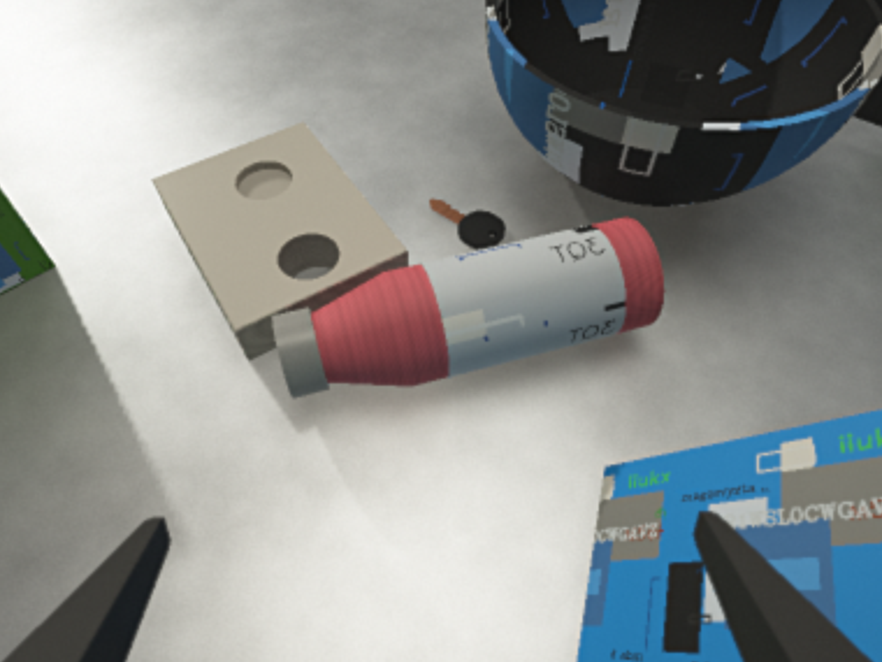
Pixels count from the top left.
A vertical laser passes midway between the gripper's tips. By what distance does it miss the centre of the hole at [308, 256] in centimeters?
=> Approximately 14.3 centimeters
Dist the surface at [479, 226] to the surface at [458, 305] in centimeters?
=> Approximately 8.2 centimeters
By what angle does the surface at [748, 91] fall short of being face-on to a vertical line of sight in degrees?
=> Approximately 49°
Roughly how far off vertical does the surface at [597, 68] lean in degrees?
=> Approximately 45°
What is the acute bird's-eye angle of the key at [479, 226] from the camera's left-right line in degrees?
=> Approximately 39°
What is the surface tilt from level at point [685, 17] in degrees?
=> Approximately 60°
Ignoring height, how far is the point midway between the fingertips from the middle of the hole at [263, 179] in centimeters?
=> Approximately 19.3 centimeters
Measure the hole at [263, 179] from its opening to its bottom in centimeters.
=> Approximately 0.5 centimeters
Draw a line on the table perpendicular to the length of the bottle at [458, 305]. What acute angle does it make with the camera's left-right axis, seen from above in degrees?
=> Approximately 74°
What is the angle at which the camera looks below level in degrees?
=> Approximately 55°
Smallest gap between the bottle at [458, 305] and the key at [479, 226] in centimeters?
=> Approximately 2.7 centimeters
